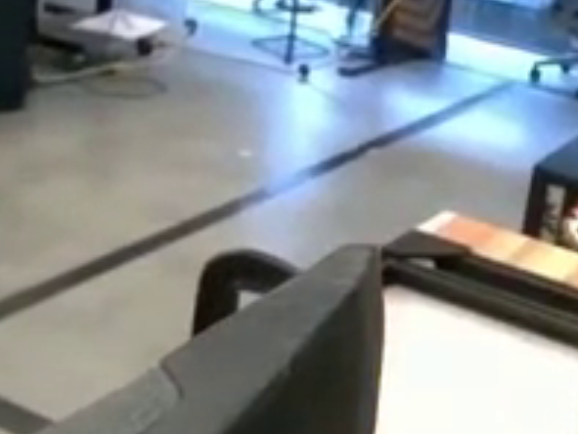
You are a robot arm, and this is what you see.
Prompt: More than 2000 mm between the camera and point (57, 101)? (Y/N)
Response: Y.

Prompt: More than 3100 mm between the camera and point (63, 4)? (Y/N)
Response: Y.

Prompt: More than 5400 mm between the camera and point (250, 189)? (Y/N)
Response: N.

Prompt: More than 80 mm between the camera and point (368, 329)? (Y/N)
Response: Y.

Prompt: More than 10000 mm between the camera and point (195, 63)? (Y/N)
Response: N.

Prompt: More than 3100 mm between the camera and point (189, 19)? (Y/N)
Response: Y.

